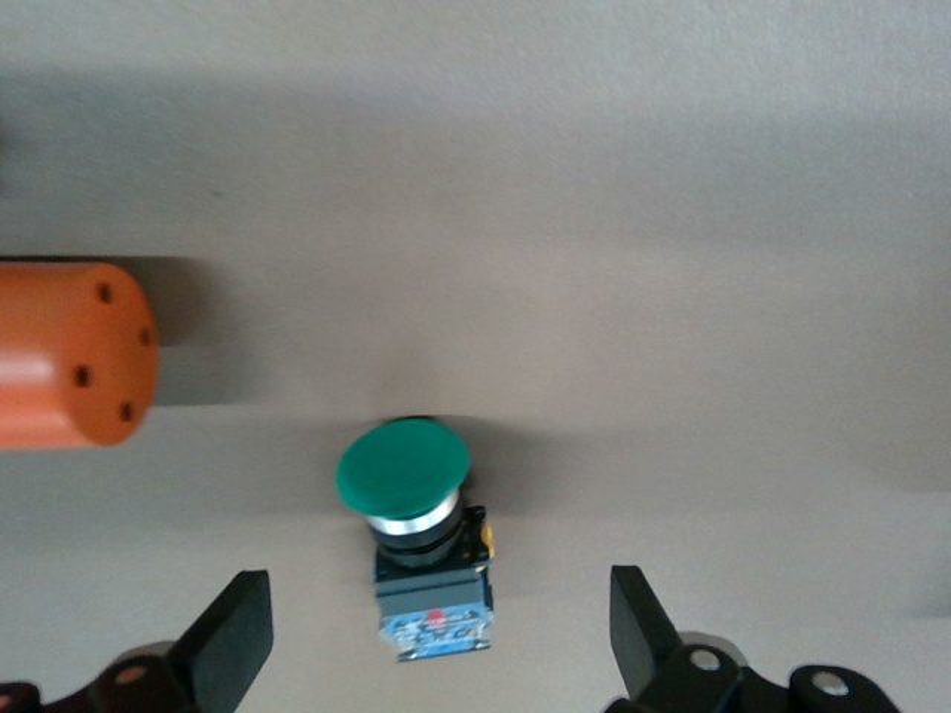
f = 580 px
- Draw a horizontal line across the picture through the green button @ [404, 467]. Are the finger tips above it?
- no
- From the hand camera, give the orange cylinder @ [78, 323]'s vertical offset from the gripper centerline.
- 74 mm up
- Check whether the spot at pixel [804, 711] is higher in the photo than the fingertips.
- no
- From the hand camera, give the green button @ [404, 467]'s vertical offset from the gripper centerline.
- 32 mm up
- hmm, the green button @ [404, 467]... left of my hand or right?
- left
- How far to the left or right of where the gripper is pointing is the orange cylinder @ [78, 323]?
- 81 mm left
